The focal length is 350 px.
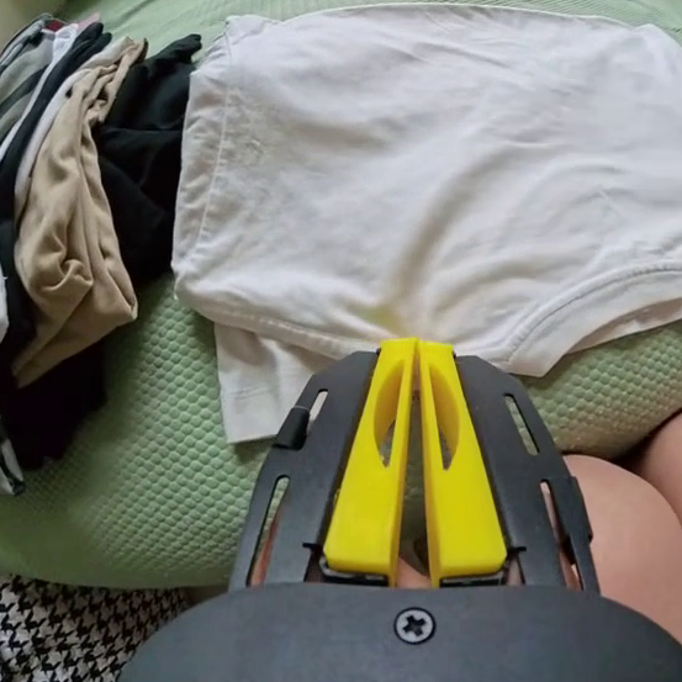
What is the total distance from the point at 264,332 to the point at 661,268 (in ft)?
0.738

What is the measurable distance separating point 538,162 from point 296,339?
0.584 ft

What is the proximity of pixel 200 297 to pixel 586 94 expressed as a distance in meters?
0.307

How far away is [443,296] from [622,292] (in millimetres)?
100

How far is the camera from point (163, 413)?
179mm

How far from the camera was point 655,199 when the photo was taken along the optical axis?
6.09 inches

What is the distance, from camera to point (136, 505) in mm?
172

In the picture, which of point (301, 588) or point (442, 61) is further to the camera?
point (442, 61)

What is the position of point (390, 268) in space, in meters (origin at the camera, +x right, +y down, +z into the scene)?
(0.023, -0.036, 0.167)

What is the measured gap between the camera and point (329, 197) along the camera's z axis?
0.179 m

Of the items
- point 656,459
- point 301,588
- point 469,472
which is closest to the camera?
point 301,588

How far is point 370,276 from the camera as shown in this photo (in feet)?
0.546

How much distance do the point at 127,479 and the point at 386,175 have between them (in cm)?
22.4

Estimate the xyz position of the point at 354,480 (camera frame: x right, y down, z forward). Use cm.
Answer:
(0.2, 3.2, 7.5)

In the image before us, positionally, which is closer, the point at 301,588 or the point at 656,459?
the point at 301,588

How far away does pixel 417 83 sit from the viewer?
0.202 m

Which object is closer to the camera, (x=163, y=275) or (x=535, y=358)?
(x=535, y=358)

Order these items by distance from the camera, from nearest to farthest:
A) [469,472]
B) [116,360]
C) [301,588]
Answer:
[301,588] → [469,472] → [116,360]

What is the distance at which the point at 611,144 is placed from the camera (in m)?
0.171

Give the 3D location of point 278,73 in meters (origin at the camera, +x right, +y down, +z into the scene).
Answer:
(-0.050, -0.171, 0.189)

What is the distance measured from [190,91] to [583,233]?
0.251 meters

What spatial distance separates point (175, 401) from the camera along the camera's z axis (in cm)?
18.0

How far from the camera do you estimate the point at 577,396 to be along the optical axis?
0.143 metres
